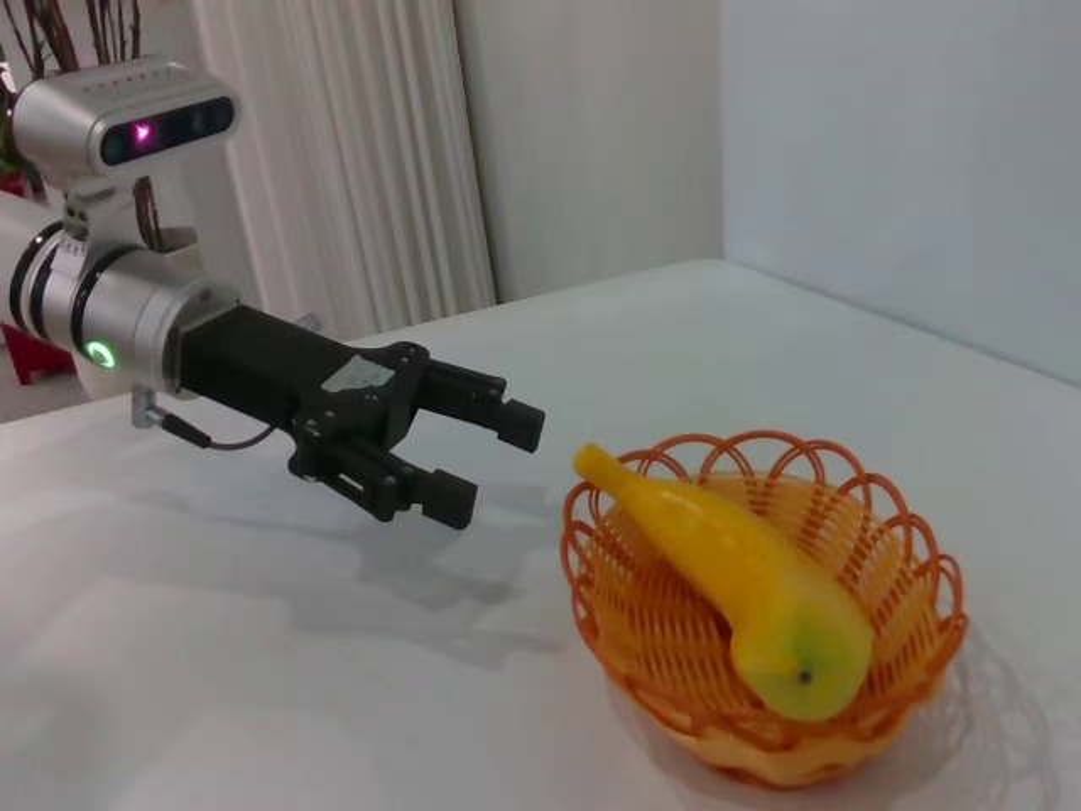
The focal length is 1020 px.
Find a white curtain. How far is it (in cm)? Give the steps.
Position in the image: (340, 154)
Endpoints: (232, 174), (469, 139)
Size in pixels = √((469 - 232)² + (174 - 139)²) = 240 px
True size ≈ 35.1 cm
Distance from the camera = focal length × true size / size in pixels = 1020 × 35.1 / 240 = 149.2 cm
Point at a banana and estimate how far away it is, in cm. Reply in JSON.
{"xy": [744, 566], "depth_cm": 34.3}
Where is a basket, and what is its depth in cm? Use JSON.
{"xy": [911, 575], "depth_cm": 35.3}
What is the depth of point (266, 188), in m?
1.396
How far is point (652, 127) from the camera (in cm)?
103.0
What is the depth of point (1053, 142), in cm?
53.0
